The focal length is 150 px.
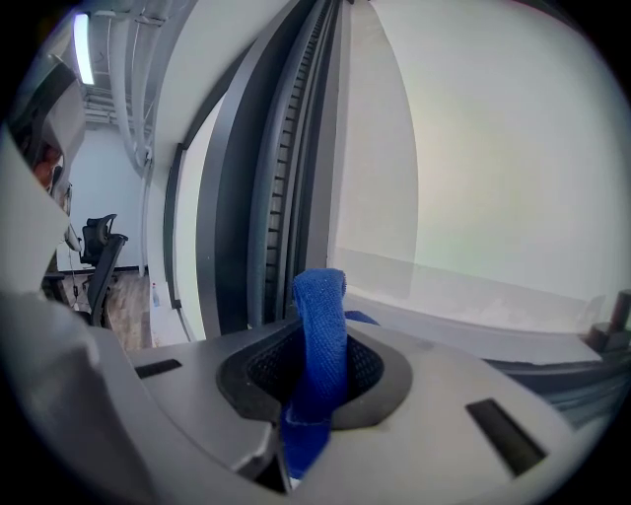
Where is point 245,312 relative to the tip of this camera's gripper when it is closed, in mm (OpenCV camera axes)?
(-67, 11, 27)

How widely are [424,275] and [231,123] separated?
22.6cm

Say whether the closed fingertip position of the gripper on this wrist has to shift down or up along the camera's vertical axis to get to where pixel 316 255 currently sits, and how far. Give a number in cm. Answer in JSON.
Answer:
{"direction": "up", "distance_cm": 4.6}

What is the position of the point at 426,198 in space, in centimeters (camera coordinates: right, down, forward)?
(10.1, -4.6, 11.7)

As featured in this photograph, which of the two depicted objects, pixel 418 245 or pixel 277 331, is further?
pixel 418 245

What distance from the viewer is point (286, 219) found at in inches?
4.83

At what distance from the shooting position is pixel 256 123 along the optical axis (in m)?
0.109

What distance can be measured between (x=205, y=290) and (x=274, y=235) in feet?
0.329

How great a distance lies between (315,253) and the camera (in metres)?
0.145

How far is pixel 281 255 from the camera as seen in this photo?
0.125m

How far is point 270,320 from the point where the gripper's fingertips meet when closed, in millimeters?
47

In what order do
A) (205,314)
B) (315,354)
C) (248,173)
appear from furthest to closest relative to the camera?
(205,314)
(248,173)
(315,354)

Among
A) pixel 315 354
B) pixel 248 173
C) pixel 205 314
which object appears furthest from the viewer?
pixel 205 314

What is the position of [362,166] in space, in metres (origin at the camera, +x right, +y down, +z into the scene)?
(0.049, -0.091, 0.148)

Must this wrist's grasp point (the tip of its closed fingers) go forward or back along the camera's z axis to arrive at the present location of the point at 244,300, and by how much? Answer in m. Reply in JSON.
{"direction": "forward", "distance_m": 0.025}

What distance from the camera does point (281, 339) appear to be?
0.075 m

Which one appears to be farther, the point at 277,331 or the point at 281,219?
the point at 281,219

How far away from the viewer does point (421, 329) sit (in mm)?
99

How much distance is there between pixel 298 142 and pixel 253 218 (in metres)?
0.079

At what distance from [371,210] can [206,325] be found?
9.36 inches

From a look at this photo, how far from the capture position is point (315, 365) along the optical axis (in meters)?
0.067

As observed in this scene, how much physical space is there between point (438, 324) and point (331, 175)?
177mm

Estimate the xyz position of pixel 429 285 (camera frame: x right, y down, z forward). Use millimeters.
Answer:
(105, 35, 118)

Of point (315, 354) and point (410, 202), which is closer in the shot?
point (315, 354)

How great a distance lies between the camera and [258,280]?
0.121m

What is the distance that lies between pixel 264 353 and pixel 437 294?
14.8 cm

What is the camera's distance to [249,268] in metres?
0.126
